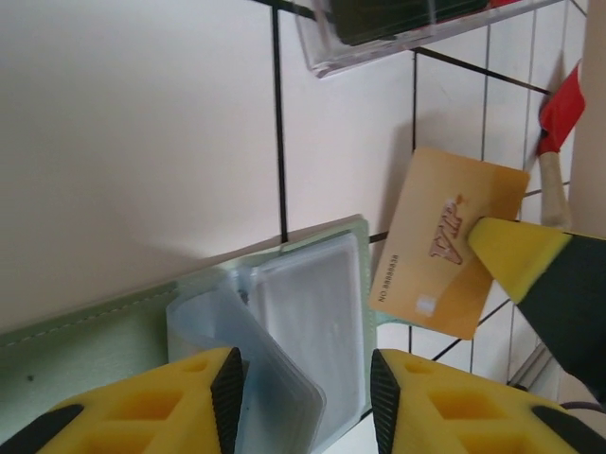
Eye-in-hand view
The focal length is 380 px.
From the camera's viewpoint, the farther of point (401, 270) and point (534, 122) is point (534, 122).
Along the camera's viewing axis, the yellow-orange card at (445, 240) is 18.4cm out.
Relative to the camera, point (463, 208) sits at a depth of 18.0cm.
The difference in camera distance, point (507, 155) minus point (62, 280), is 21.7cm.
Relative to the camera, point (416, 251) sits at a depth of 18.8cm.
